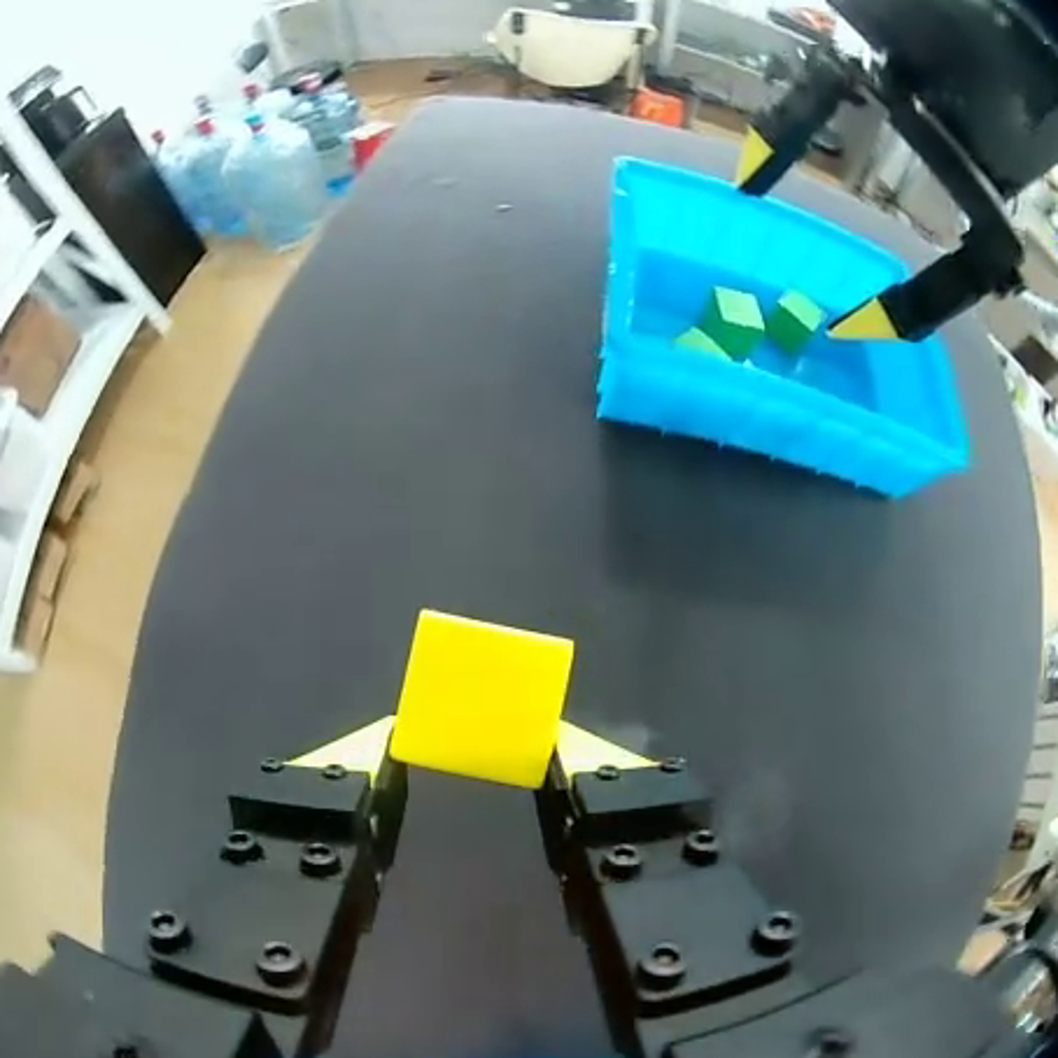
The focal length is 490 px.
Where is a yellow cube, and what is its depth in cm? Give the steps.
Location: (485, 686)
Edge pixels: (405, 684), (558, 716)
Apparent size = √((558 - 405)² + (716 - 684)²) = 156 px
Physical size ≈ 2.9 cm
Distance = focal length × physical size / apparent size = 490 × 2.9 / 156 = 9.1 cm
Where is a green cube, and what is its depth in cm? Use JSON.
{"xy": [735, 318], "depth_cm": 22.9}
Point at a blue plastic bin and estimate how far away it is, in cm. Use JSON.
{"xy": [863, 413], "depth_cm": 17.0}
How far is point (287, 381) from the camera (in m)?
0.274
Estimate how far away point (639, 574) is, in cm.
23.3
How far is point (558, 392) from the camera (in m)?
0.262
